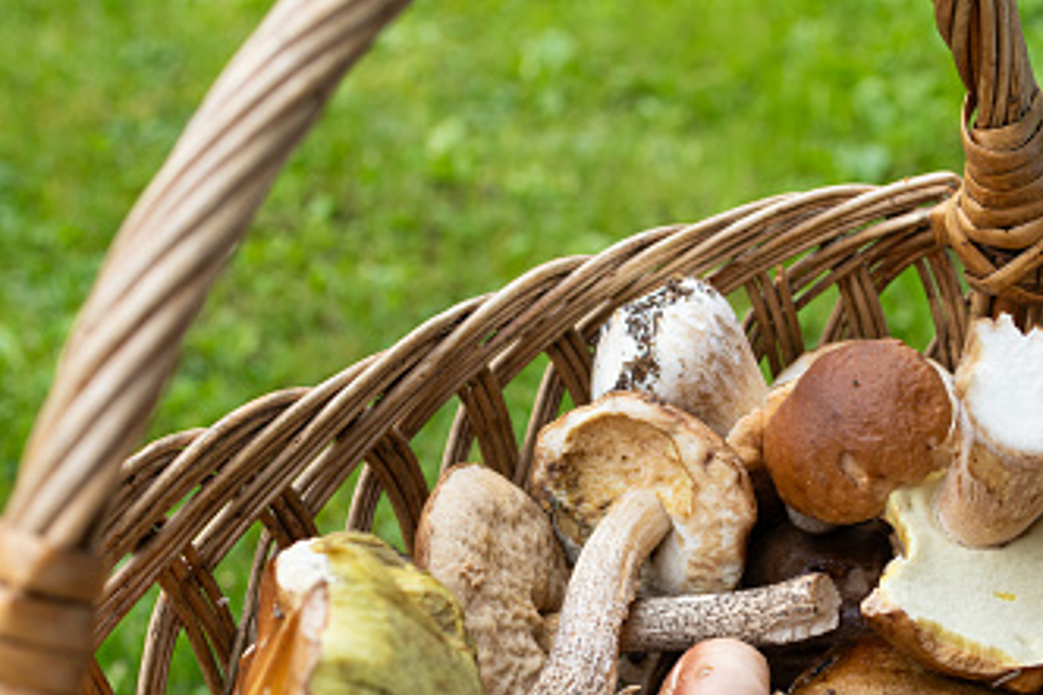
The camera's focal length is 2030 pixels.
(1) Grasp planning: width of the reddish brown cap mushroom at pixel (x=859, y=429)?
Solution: 5.3 centimetres.
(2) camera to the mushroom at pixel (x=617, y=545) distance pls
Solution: 56.4 centimetres.
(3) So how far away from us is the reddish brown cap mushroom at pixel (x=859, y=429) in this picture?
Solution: 53.5 centimetres.
